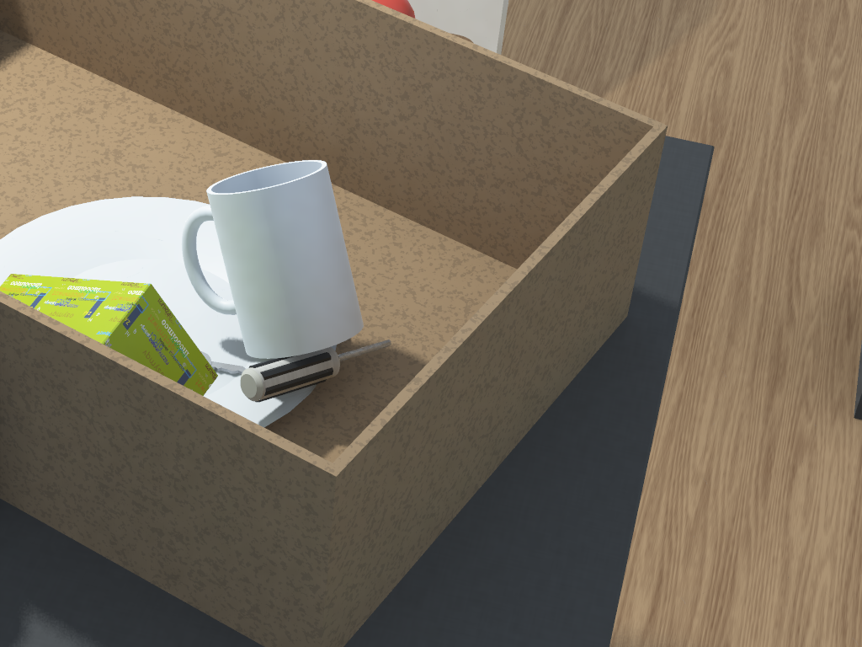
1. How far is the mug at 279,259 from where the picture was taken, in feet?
4.3
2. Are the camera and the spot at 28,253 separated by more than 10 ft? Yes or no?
no
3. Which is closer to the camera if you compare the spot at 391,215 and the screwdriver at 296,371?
screwdriver at 296,371
